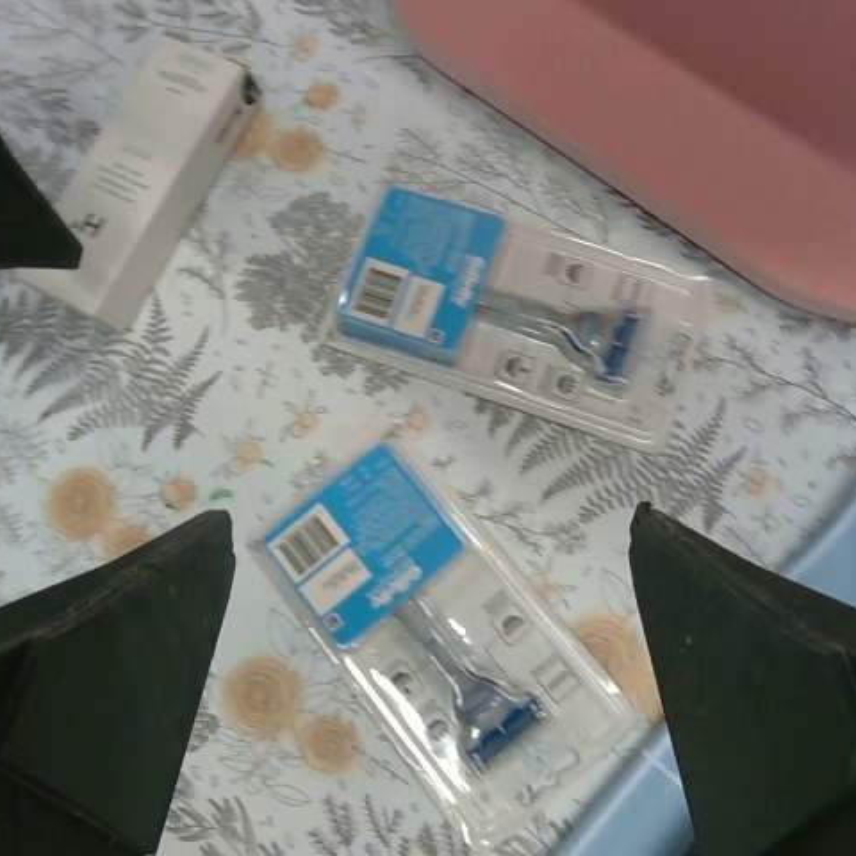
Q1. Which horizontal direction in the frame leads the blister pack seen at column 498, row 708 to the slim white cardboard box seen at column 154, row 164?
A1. Left

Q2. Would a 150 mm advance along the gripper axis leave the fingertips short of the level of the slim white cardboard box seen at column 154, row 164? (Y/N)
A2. Y

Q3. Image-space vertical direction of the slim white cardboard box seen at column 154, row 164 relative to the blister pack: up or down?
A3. Up

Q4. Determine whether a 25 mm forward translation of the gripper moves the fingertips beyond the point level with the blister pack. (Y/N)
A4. N

